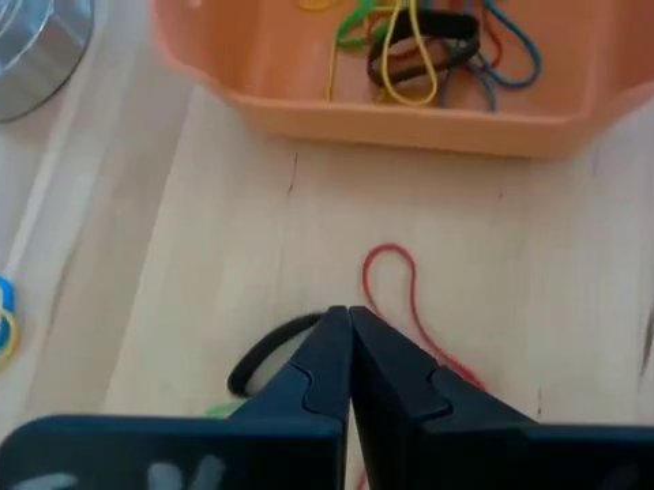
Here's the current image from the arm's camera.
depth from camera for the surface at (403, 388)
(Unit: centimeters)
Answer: 6.6
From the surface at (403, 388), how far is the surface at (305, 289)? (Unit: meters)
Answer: 0.150
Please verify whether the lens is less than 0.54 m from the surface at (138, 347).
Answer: yes
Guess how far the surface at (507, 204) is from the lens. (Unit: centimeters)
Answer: 21.0
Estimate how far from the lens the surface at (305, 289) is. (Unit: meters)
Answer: 0.215
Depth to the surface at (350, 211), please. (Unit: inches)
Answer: 8.7
